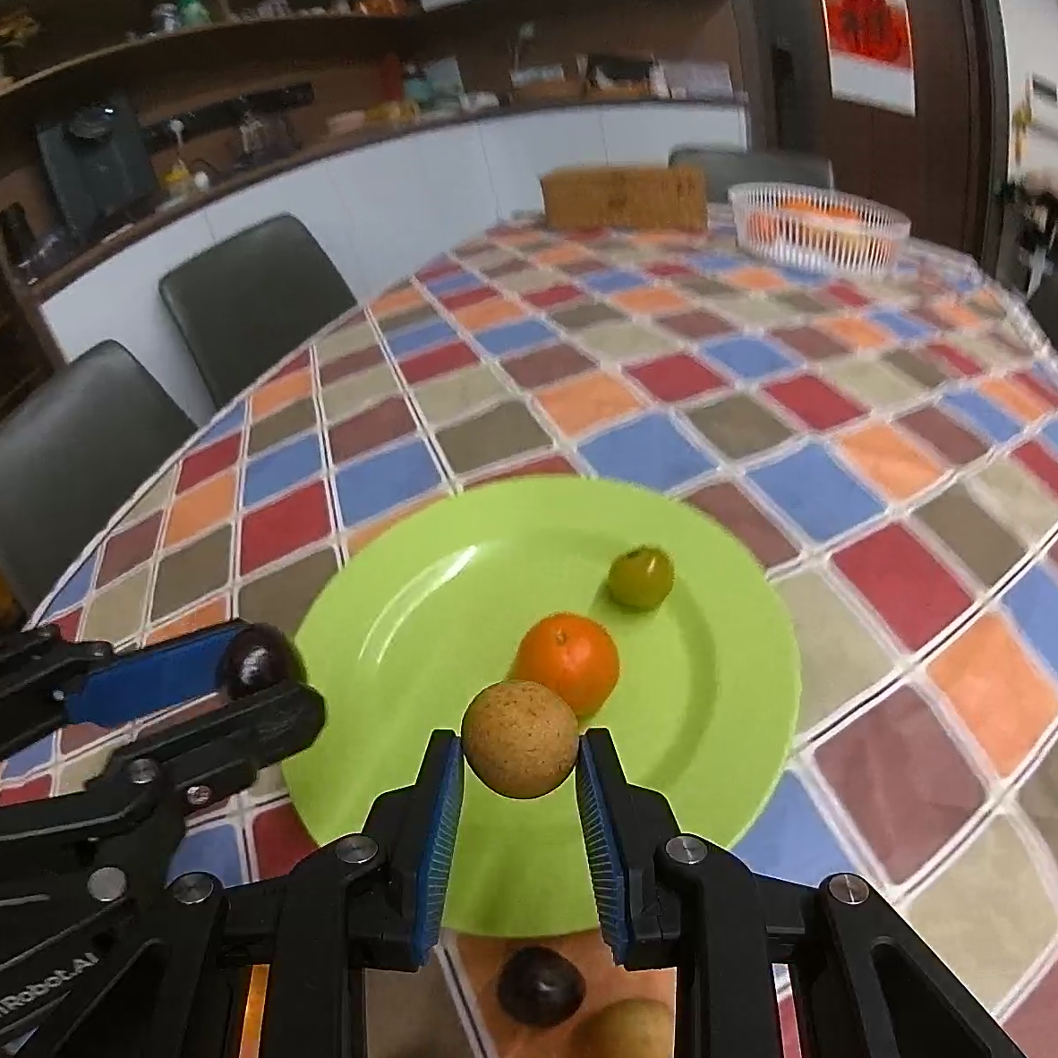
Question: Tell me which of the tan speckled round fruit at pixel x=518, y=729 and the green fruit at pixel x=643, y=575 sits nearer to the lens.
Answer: the tan speckled round fruit

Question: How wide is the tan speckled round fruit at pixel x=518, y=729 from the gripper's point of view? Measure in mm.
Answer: about 25 mm

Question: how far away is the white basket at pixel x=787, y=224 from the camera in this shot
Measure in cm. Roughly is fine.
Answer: about 53 cm

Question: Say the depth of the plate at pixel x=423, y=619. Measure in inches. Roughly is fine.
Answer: about 10 in

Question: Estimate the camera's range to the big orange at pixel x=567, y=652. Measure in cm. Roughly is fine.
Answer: about 20 cm

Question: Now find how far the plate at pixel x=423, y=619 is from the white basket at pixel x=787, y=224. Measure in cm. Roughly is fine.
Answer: about 69 cm

